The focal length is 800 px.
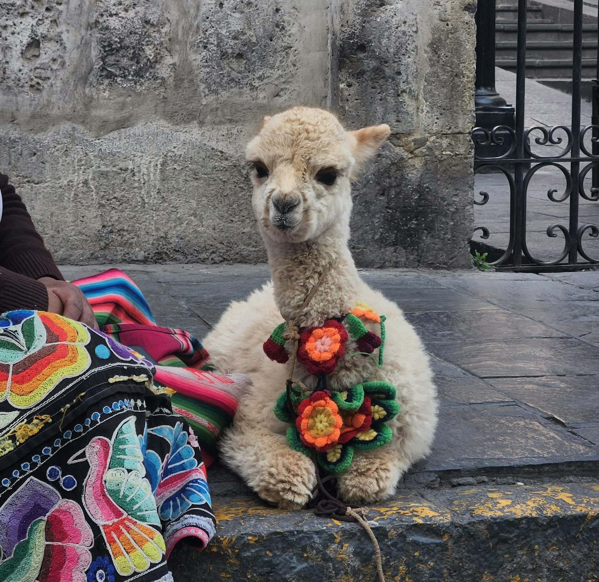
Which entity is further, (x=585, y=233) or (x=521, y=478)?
(x=585, y=233)

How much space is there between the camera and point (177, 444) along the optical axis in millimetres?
1957

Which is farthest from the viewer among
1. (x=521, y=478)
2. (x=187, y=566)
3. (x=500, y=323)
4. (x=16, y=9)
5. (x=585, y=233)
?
(x=585, y=233)

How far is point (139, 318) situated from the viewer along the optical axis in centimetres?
279

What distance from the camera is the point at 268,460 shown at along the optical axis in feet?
6.79

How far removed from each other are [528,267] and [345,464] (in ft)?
12.4

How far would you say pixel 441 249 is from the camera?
509 centimetres

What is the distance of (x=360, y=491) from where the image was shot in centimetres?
205

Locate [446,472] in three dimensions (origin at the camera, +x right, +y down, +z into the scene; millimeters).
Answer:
(419, 518, 2266)

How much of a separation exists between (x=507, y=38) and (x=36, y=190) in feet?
39.2

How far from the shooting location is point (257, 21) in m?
4.92

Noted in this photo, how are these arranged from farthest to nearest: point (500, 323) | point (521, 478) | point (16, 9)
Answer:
point (16, 9) → point (500, 323) → point (521, 478)

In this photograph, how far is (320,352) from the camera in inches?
81.5

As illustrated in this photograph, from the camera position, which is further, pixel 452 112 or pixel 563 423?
pixel 452 112

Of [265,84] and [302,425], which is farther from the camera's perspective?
[265,84]

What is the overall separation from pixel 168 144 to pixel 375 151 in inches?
111

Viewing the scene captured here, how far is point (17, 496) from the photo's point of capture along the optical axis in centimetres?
160

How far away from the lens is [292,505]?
2.04 m

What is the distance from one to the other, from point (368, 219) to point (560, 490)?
9.81 ft

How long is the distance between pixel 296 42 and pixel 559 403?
122 inches

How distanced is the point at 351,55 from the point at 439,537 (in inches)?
137

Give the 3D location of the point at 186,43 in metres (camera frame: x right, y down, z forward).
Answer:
(-0.69, -1.52, 4.90)

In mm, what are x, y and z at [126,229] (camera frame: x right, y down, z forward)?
(-1082, -384, 4969)
